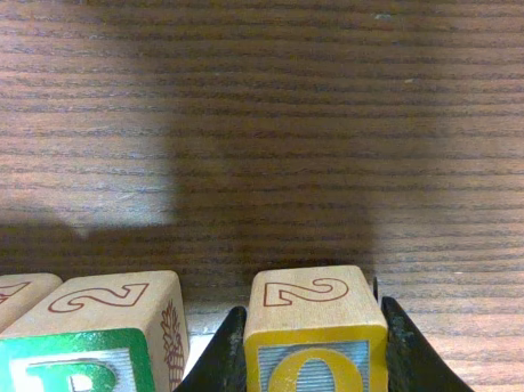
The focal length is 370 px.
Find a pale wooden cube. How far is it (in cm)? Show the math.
Pixel: (316, 324)
Edges: (244, 337), (386, 337)
Span in the image = 386 - 244 = 142 px
True span ≈ 2.9 cm
Depth = focal length × true span / span in the image = 370 × 2.9 / 142 = 7.6 cm
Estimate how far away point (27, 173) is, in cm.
9.4
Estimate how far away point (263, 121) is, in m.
0.097
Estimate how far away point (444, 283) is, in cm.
11.2
